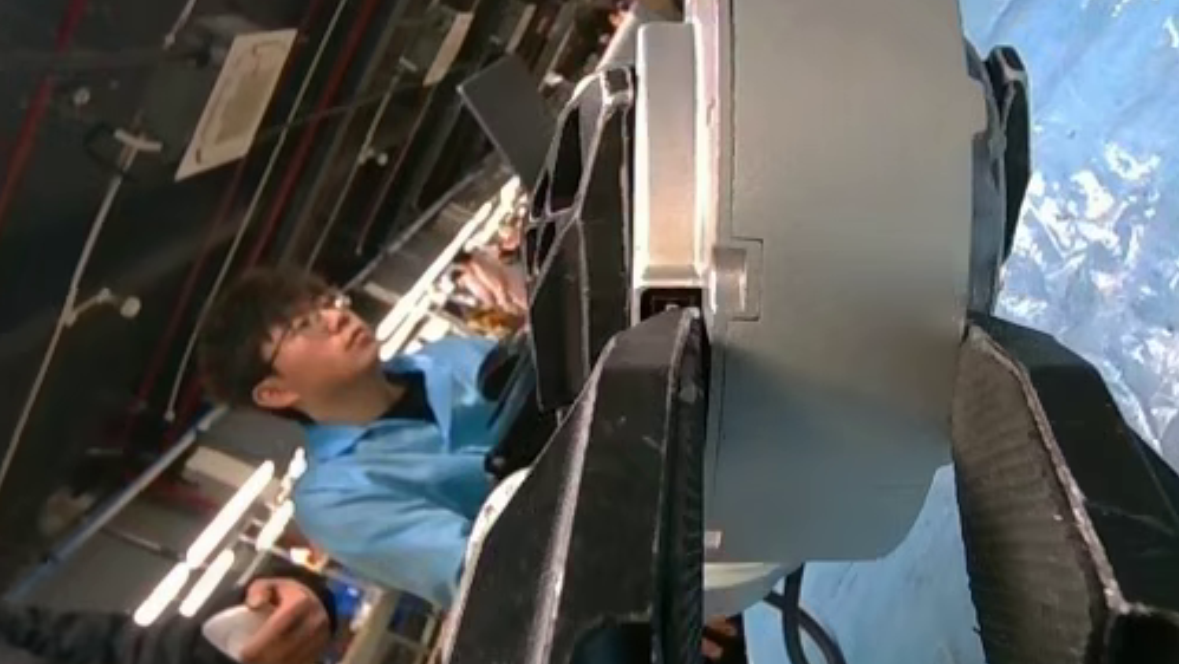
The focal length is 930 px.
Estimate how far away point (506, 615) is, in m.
0.062
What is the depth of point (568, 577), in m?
0.062
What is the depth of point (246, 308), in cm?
107.0
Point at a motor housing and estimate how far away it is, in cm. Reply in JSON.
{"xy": [835, 180], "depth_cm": 8.9}
